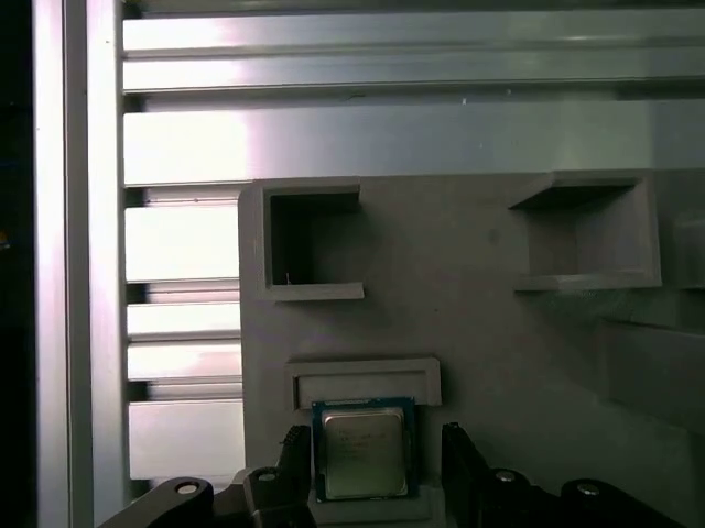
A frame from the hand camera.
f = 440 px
Which has more distance from the camera: the spot at pixel (498, 503) or the grey fixture plate at (495, 362)?
Answer: The grey fixture plate at (495, 362).
Which has more distance from the camera: the spot at pixel (144, 465) or the spot at pixel (676, 425)?
Answer: The spot at pixel (144, 465).
Which has more distance from the camera: the cpu at (364, 449) or the spot at pixel (324, 33)?
Answer: The spot at pixel (324, 33).
what is distance of the spot at pixel (282, 365) to the camera
Answer: 6.7 inches.
